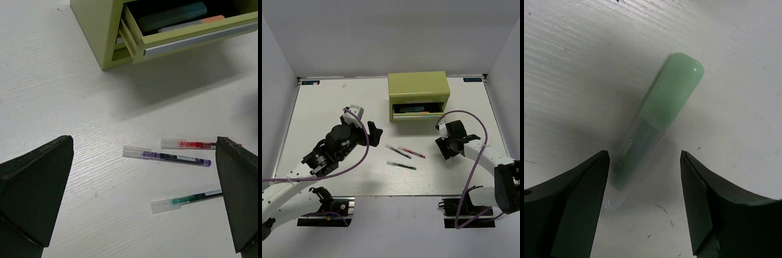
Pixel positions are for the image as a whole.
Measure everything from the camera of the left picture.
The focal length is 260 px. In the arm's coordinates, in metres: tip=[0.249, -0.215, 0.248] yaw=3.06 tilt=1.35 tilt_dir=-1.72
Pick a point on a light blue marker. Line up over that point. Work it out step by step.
Light blue marker: pixel (173, 17)
Spot straight below the gripper: (100, 198)
Gap right in the image ≈ 0.074 m
Gap up in the image ≈ 0.248 m
Image right, in the arm's axes = (cos(yaw), sin(yaw)) = (cos(3.06), sin(3.06)) = (-0.997, 0.082)
Image up, in the arm's axes = (-sin(yaw), cos(yaw)) = (-0.082, -0.997)
Move = gap right × image right + gap up × image up = 0.074 × (-0.997, 0.082) + 0.248 × (-0.082, -0.997) = (-0.094, -0.241) m
Goal = tip + move = (0.249, -0.215) + (-0.094, -0.241) = (0.155, -0.456) m
Distance to move = √((-0.094)² + (-0.241)²) = 0.259 m
Lined up already (within 0.02 m)? 0.259 ≥ 0.02, so no
